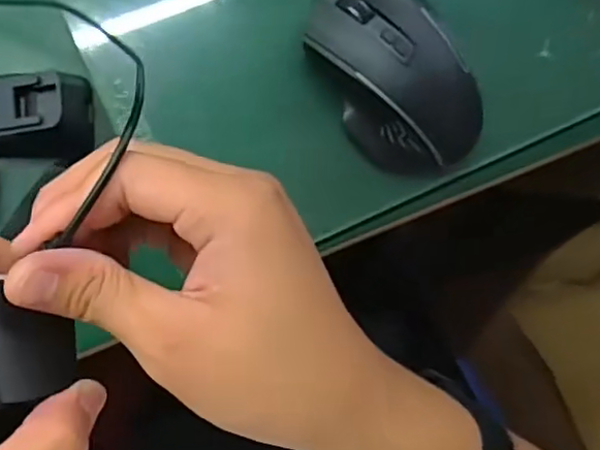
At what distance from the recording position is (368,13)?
0.352 m

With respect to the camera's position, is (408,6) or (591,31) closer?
(408,6)

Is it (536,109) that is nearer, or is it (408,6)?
(408,6)

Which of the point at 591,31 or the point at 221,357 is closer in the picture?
the point at 221,357

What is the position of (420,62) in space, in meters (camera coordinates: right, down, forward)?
(0.062, -0.085, 0.347)

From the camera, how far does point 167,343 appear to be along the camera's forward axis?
0.654 feet

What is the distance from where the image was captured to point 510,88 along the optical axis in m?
0.406

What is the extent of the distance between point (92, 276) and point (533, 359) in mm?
517

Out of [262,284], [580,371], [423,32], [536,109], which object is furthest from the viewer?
[580,371]

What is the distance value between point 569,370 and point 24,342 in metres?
0.506

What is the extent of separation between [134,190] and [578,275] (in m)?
0.462

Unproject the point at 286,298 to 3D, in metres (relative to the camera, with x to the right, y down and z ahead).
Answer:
(-0.005, 0.024, 0.204)

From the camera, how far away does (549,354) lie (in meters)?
0.595

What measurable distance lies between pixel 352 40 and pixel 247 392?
0.212 m

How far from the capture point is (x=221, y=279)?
20.1cm

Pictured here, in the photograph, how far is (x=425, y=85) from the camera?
353 mm

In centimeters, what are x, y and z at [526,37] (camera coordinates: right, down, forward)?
(13.6, -11.3, 41.1)

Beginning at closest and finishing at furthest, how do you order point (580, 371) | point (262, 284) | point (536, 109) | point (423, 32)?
point (262, 284) → point (423, 32) → point (536, 109) → point (580, 371)

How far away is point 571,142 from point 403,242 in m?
0.408

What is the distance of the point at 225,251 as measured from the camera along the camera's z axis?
198 millimetres

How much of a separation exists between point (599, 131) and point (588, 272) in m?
0.173

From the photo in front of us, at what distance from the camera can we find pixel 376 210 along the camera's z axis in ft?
1.267

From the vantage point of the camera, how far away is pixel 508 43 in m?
0.410
